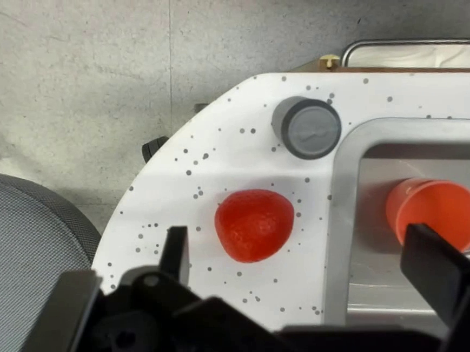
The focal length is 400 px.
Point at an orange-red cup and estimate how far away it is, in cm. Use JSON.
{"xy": [441, 216], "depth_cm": 29.0}
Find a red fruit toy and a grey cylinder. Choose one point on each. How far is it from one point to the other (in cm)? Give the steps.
Red fruit toy: pixel (255, 225), depth: about 21.0 cm
Grey cylinder: pixel (314, 129), depth: about 17.8 cm
Difference in the image plane: about 5.2 cm
Depth difference = 21.0 - 17.8 = 3.2 cm
Straight-line distance = sqrt(difference in the image plane^2 + depth difference^2) = sqrt(5.2^2 + 3.2^2) = 6.1 cm
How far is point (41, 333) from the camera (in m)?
0.091
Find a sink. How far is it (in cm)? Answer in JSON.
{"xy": [338, 258], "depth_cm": 24.5}
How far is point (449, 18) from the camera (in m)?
0.725
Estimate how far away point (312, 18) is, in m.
0.731
